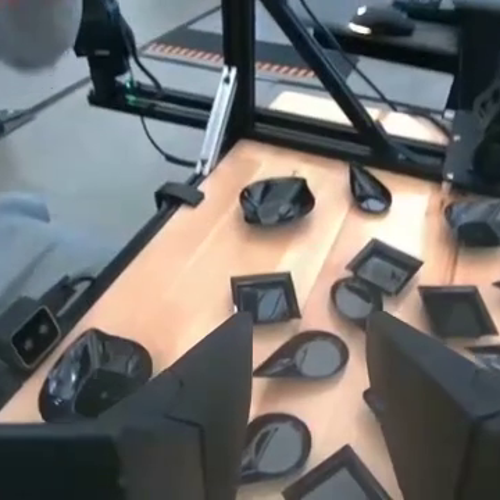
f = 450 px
How much does the wrist need to advance for the fingertips to be even with the leaf-shaped plate @ x=303, y=357?
0.245 m
What vertical correction in the tool frame aligns the tool tip with the leaf-shaped plate @ x=303, y=357?
Down: 0.169 m
